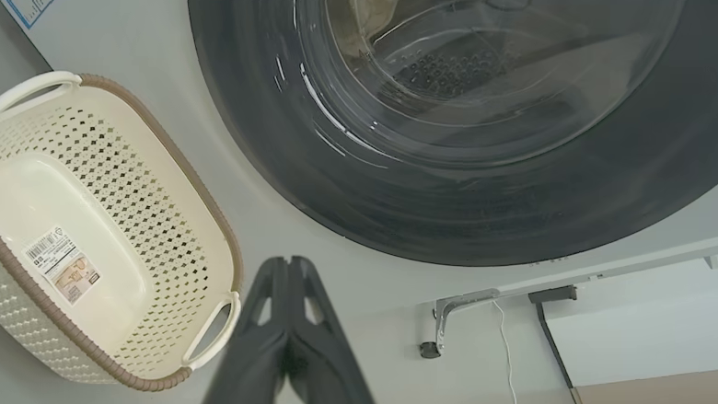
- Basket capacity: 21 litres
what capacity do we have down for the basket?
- 21 litres
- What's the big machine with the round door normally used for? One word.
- Washing
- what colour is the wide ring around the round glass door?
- Dark grey
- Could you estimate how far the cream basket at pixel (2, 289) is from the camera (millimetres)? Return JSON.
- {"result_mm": 315}
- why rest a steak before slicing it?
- Resting helps it hold on to its juices, so less runs out when you cut it.
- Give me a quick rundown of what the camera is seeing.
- A front-loading washing machine with a round glass door fills the upper right, and a perforated cream basket with a brown rim sits at the left. The dark gripper fingers poke in at the bottom centre. The view is tilted, with a metal bracket, a thin white cable and a dark hose or cord at the lower right.
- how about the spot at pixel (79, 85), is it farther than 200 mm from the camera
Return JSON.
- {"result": true}
